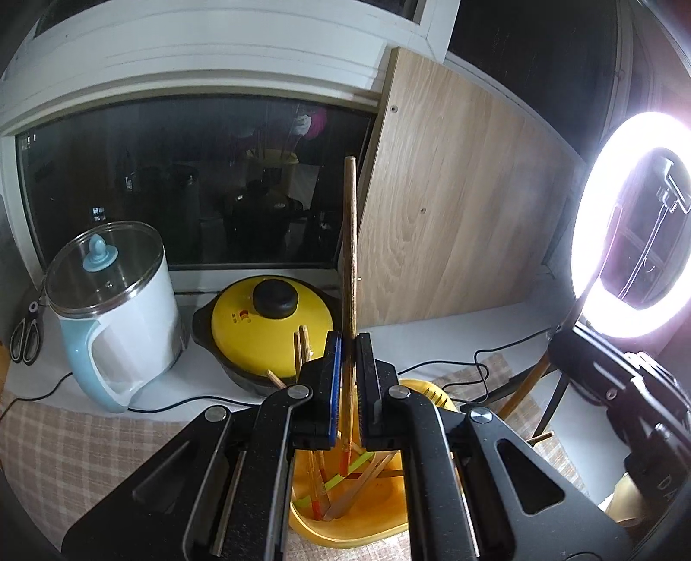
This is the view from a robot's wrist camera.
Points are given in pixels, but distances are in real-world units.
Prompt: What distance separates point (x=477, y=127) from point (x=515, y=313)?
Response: 47.7 centimeters

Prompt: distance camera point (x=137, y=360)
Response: 21.5 centimeters

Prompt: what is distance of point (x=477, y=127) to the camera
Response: 30.7 centimeters

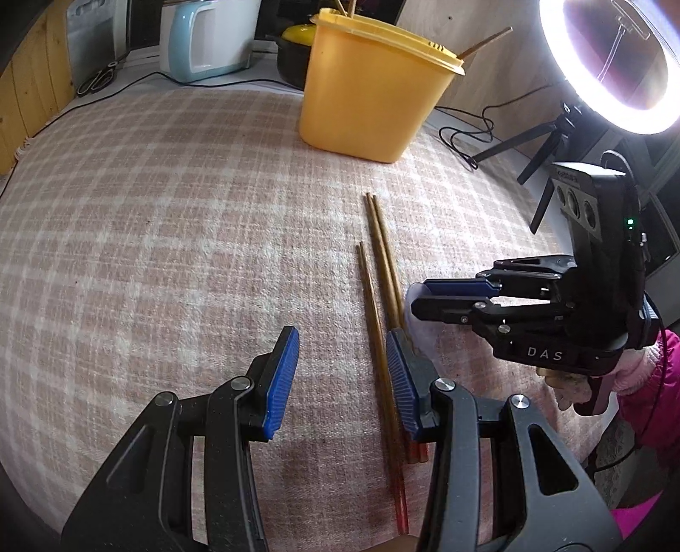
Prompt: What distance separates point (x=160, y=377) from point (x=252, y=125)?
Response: 25.9 centimeters

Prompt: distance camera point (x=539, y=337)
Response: 10.5 centimeters

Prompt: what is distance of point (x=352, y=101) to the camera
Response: 20.1 centimeters

